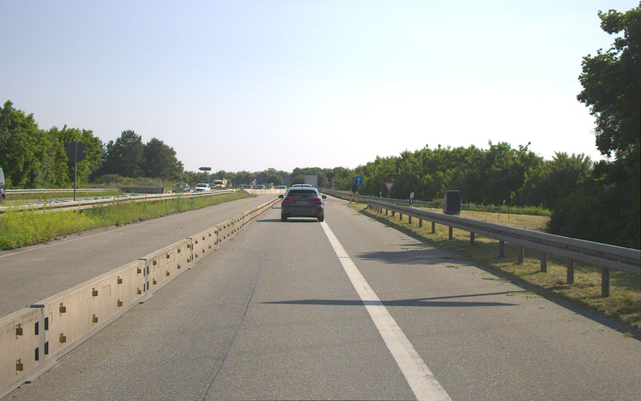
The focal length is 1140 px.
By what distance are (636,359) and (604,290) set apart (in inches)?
282

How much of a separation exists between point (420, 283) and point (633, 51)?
18268 millimetres

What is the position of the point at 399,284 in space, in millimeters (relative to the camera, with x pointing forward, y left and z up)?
(18323, -1291, -1395)

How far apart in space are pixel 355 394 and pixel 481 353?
2.60 meters

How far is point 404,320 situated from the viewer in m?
13.4

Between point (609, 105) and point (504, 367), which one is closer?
point (504, 367)

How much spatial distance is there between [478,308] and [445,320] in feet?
4.85

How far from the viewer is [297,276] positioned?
1956 centimetres

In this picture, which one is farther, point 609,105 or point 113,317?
point 609,105

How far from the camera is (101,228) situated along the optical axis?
118 feet

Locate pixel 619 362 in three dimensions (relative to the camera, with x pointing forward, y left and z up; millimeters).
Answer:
(10315, -2718, -1481)

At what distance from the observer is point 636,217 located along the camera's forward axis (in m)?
30.1

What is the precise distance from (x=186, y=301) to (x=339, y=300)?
209 centimetres

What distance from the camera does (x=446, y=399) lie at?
8.44m

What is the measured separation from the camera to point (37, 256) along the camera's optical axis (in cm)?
2397

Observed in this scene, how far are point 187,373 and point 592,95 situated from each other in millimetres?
28081

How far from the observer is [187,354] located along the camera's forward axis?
34.9 feet

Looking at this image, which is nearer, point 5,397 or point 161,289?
point 5,397

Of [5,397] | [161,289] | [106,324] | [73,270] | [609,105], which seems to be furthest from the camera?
[609,105]

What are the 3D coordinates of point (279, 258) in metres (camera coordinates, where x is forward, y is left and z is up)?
(24.07, 0.81, -1.30)

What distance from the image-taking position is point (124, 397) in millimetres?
8470

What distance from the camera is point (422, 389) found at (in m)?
8.75

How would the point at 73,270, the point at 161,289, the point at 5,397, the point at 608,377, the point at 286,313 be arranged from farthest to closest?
1. the point at 73,270
2. the point at 161,289
3. the point at 286,313
4. the point at 608,377
5. the point at 5,397
